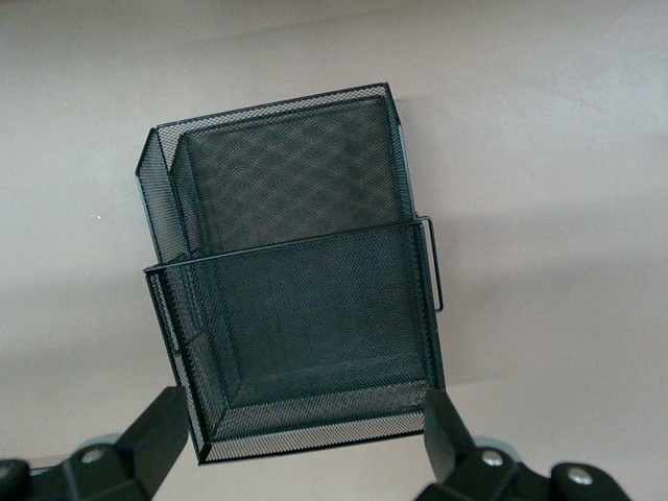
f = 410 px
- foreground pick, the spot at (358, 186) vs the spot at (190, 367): spot at (190, 367)
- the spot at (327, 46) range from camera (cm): 45.8
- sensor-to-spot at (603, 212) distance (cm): 48.3
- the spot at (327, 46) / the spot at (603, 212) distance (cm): 38.3
